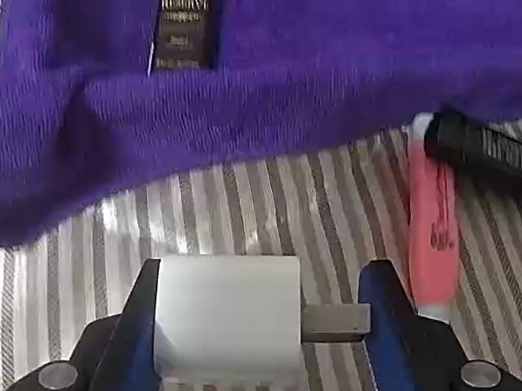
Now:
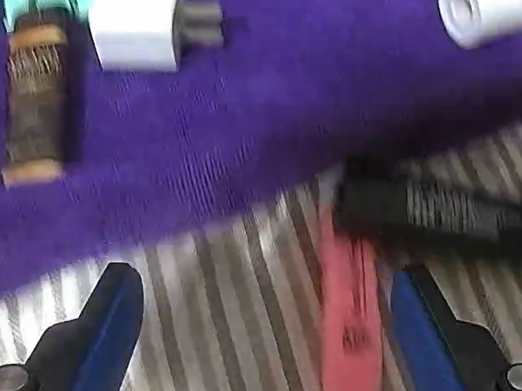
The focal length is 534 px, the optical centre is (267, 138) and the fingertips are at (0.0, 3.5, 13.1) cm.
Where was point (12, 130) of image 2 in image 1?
[159, 47]
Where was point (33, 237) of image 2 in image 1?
[172, 137]
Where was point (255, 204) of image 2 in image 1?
[358, 135]
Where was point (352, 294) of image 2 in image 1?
[437, 206]
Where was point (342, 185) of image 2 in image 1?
[434, 120]
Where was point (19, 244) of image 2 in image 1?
[159, 140]
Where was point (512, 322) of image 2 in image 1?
out of view
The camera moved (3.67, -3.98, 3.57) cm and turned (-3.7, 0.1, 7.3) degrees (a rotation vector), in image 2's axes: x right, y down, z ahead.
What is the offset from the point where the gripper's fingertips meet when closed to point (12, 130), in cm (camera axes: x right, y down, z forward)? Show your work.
Same point in image 1: (159, 47)
Lens distortion: too large to triangulate
Estimated depth ≈ 16.3 cm
Right of the camera ≈ -8.4 cm
Down from the camera ≈ -0.3 cm
Offset = (right, down, depth) - fingertips = (-8.4, -0.3, 16.3) - (0.0, 3.5, 13.1) = (-8.4, -3.8, 3.2) cm
If I closed now, would that point be between the fingertips? no
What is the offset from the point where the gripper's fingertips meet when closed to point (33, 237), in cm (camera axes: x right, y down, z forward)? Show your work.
Same point in image 1: (172, 137)
Lens distortion: too large to triangulate
Estimated depth ≈ 13.7 cm
Right of the camera ≈ -6.5 cm
Down from the camera ≈ 2.8 cm
Offset = (right, down, depth) - fingertips = (-6.5, 2.8, 13.7) - (0.0, 3.5, 13.1) = (-6.5, -0.7, 0.6) cm
If I closed now, would that point be between the fingertips? no
